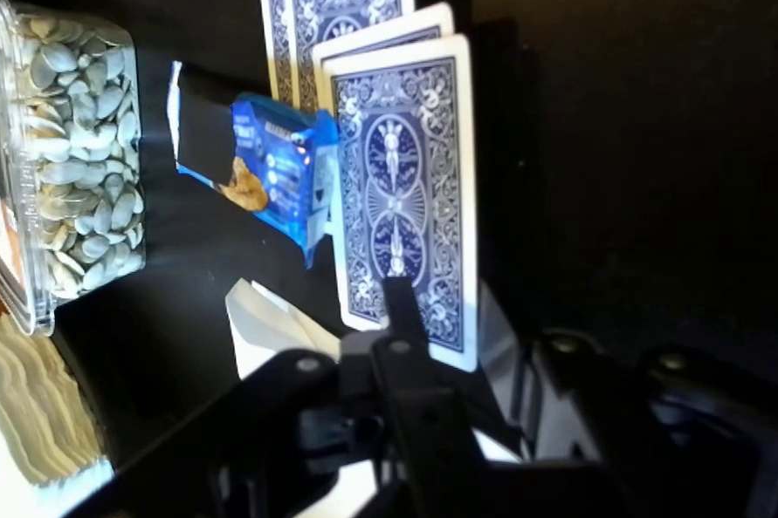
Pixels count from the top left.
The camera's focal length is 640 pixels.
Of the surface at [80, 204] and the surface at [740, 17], the surface at [740, 17] is lower.
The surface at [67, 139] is 42 mm above the table.
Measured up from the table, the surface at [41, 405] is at 61 mm.
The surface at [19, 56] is 62 mm above the table.
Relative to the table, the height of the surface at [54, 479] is 73 mm.
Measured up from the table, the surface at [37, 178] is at 59 mm.
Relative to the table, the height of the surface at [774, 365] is 0 mm.
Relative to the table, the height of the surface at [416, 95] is 15 mm.
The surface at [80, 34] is 28 mm above the table.
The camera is 152 mm above the table.
